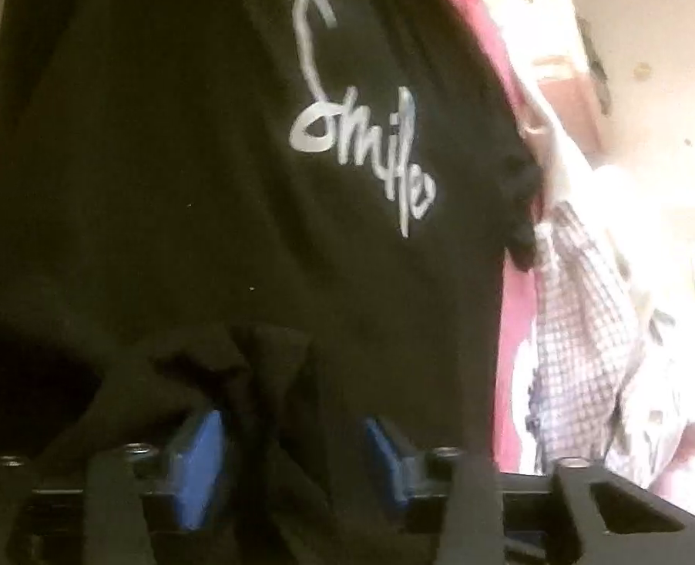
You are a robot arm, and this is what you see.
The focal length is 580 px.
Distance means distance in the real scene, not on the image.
- point-to-point distance the spot at <461, 374>–the spot at <62, 102>: 0.298 metres
- the spot at <55, 88> z distance from camera: 0.128 metres
- camera depth of the spot at <62, 102>: 0.130 metres
- closer to viewer the spot at <307, 8> vs the spot at <36, 65>: The spot at <36, 65>
- the spot at <559, 439> camera depth: 0.581 metres
- nearer of the spot at <495, 377> and the spot at <461, 374>: The spot at <461, 374>
